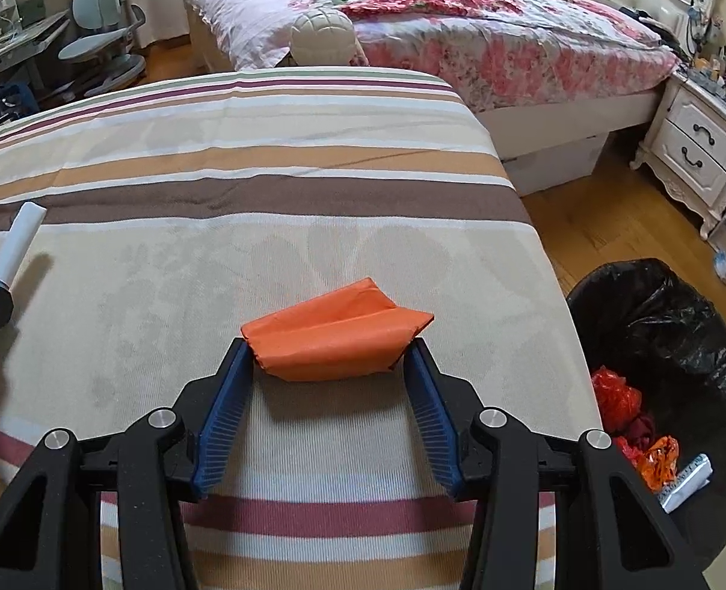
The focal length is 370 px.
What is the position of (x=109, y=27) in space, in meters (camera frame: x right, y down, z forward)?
(-1.536, -1.607, 1.418)

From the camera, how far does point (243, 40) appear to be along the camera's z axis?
455 mm

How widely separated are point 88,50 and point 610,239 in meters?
2.64

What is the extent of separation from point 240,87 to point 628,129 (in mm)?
1932

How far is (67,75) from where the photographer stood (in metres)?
1.59

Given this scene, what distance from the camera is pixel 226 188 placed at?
18.1 cm

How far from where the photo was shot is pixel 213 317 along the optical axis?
0.14 meters

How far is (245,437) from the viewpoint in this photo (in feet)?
0.37

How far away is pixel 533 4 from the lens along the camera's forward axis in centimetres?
65.6

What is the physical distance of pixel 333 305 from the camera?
4.85 inches

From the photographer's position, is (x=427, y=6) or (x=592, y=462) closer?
(x=592, y=462)

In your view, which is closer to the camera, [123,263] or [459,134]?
[123,263]

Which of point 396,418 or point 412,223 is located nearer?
point 396,418

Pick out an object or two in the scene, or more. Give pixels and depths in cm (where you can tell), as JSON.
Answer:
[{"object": "crumpled orange paper", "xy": [338, 334], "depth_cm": 10.9}, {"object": "black bag", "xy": [690, 325]}, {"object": "white nightstand", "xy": [702, 157]}]

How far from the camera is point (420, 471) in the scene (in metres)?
0.11

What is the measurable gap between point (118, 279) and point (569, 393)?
0.663 feet

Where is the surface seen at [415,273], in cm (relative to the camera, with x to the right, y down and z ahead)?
(2.3, -0.9, 15.8)

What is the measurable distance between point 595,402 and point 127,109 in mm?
378
